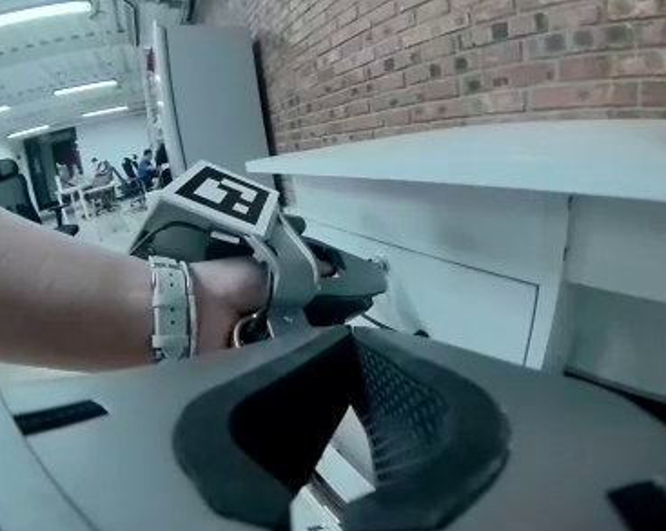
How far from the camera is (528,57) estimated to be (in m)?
0.40

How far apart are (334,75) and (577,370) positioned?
125.3cm

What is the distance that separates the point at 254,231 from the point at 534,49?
0.69 m

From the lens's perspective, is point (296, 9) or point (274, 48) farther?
point (274, 48)

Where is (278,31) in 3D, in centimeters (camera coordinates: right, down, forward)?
(-32.1, -120.5, 110.0)

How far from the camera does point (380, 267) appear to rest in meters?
0.25

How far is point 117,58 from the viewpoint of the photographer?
3101 mm

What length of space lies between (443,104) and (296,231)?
0.69 m

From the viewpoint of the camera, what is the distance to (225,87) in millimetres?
1270

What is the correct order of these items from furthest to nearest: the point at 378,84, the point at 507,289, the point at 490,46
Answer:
1. the point at 378,84
2. the point at 490,46
3. the point at 507,289

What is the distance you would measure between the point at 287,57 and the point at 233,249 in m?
1.42

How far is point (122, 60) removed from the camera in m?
3.20

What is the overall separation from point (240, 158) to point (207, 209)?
4.938ft

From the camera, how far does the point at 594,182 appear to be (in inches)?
2.51

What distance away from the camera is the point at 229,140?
138.7 centimetres

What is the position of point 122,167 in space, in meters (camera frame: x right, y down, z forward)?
(-4.257, -1.706, 4.562)

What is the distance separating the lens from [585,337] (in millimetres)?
476

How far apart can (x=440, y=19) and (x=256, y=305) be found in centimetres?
82.3

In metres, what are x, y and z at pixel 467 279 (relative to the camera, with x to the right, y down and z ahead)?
(0.102, 0.014, 0.199)

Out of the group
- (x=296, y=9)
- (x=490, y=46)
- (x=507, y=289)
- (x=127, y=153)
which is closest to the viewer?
(x=507, y=289)

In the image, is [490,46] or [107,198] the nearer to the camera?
[490,46]

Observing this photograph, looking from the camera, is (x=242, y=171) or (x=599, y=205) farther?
(x=242, y=171)

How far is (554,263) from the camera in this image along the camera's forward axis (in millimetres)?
138
